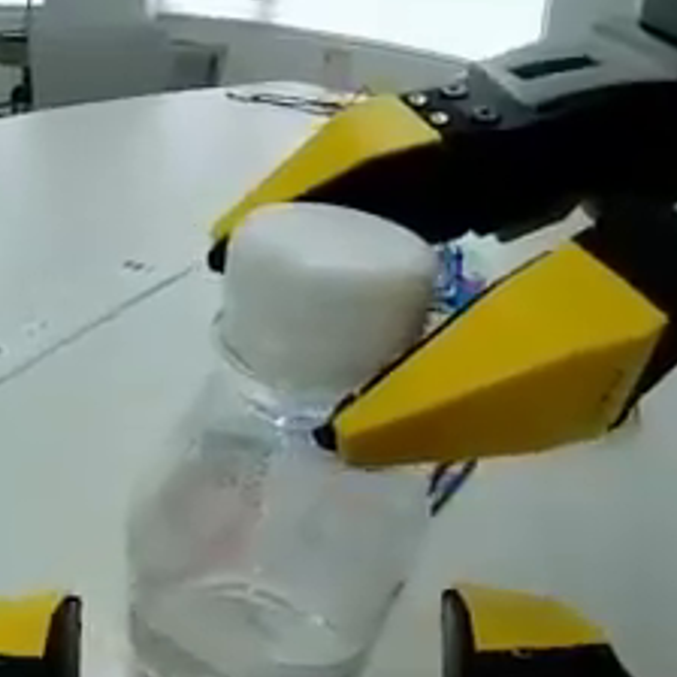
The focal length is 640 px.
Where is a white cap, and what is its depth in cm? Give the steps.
Location: (327, 285)
Edges: (226, 287), (426, 313)
Span in pixels = √((426 - 226)² + (313 - 287)²) = 202 px
Actual span ≈ 2.9 cm
Depth = focal length · actual span / span in pixels = 640 · 2.9 / 202 = 9.2 cm
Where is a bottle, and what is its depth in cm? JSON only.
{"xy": [276, 551], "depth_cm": 9.4}
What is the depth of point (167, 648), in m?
0.11
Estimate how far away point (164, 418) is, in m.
0.34
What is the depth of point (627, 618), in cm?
23.3
